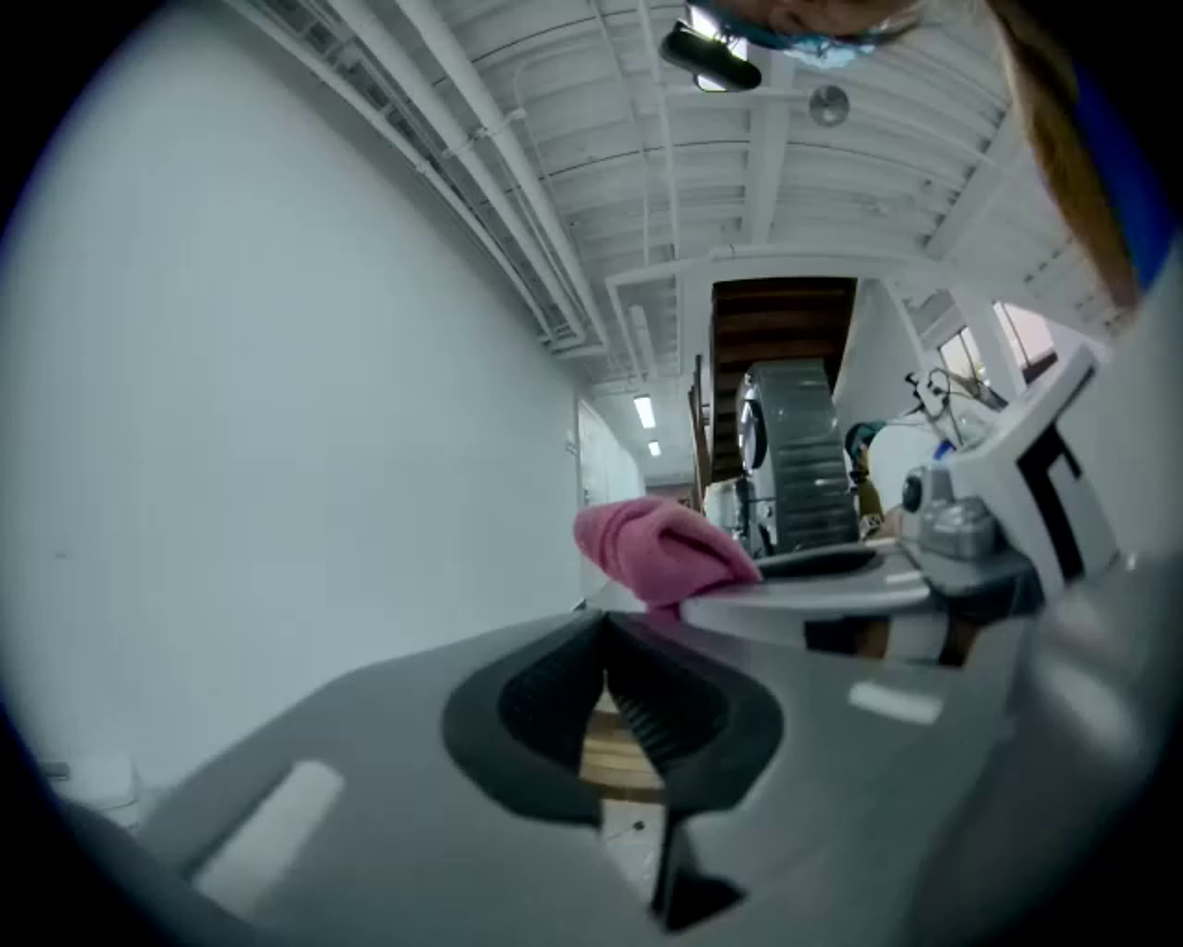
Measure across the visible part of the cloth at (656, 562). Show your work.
Physical span: about 4.1 cm
Endpoints: (632, 592), (696, 513)
Span in pixels = sqrt((696 - 632)^2 + (592 - 513)^2) = 102 px
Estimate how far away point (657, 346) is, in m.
2.65
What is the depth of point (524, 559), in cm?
151.4
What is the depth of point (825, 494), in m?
1.27
